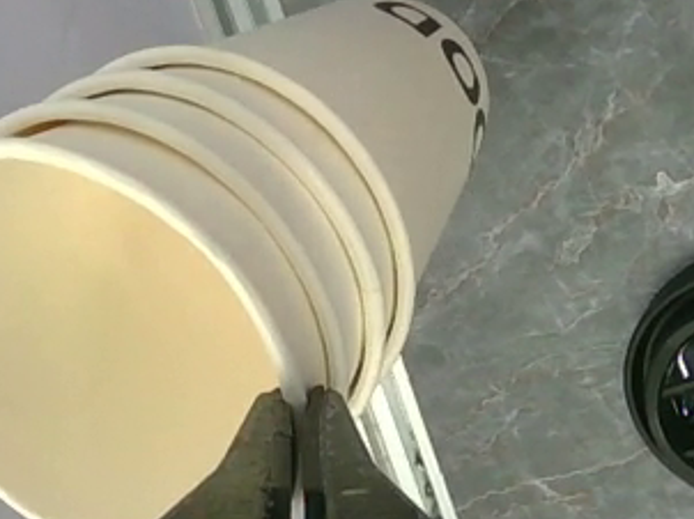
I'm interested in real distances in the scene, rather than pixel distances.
the spot at pixel <483, 184>–the spot at pixel <292, 389> distance	23.0 cm
the spot at pixel <440, 150> to the spot at pixel <492, 336> straight line	16.5 cm
measured depth of the spot at pixel <440, 150>	21.9 cm
the spot at pixel <571, 295> camera depth	34.7 cm
the spot at pixel <401, 437> z-depth	41.3 cm
